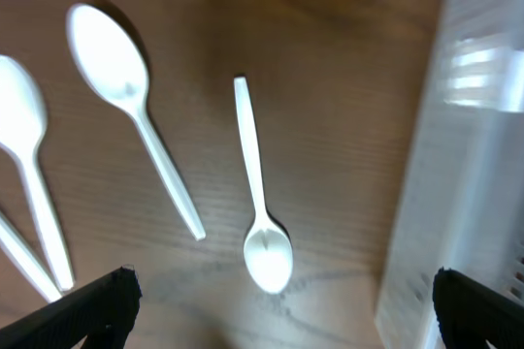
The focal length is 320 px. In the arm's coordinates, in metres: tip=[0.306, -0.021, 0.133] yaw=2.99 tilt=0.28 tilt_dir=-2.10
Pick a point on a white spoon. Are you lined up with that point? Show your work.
White spoon: at (7, 97)
Going straight down, the gripper lands at: (261, 183)
Error right in the image: about -0.166 m
Error up in the image: about 0.061 m
Image right, in the arm's axes = (cos(yaw), sin(yaw)) = (cos(2.99), sin(2.99)) = (-0.989, 0.151)
Image up, in the arm's axes = (-sin(yaw), cos(yaw)) = (-0.151, -0.989)
Move = error right * image right + error up * image up = -0.166 * (-0.989, 0.151) + 0.061 * (-0.151, -0.989) = (0.155, -0.085) m
Goal = tip + move = (0.306, -0.021) + (0.155, -0.085) = (0.461, -0.106) m
Length of the move = sqrt(0.155^2 + (-0.085)^2) = 0.177 m
Lined up (within 0.02 m)? 0.177 >= 0.02, so no
